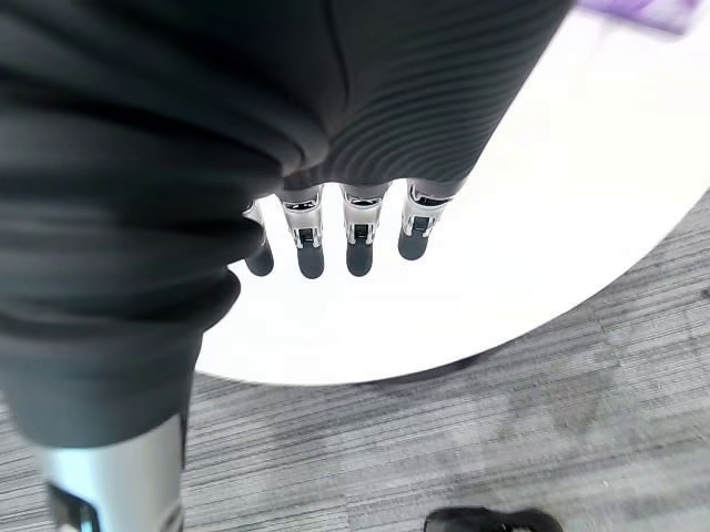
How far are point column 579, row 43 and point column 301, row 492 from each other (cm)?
Approximately 75.4 cm.
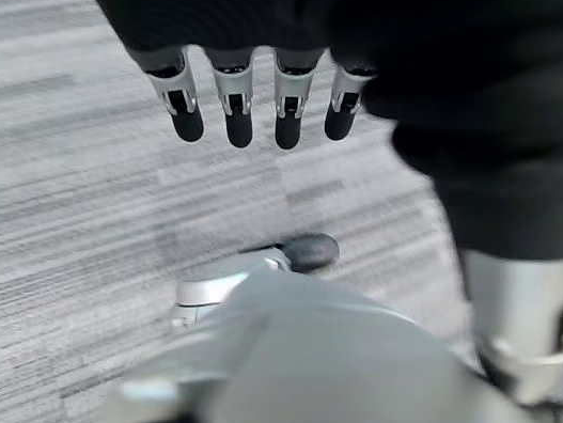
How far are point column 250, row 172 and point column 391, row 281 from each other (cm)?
Approximately 36.2 cm.
